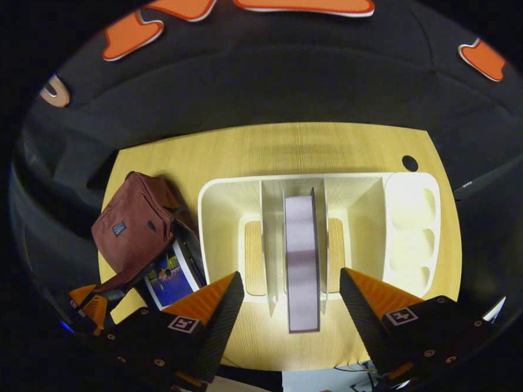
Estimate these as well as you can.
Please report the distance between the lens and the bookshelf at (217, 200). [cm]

Around 27.2 cm.

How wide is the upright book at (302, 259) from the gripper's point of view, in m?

Around 0.029 m.

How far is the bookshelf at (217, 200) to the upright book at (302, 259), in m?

Around 0.174 m.

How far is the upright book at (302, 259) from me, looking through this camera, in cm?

Around 15.5 cm.

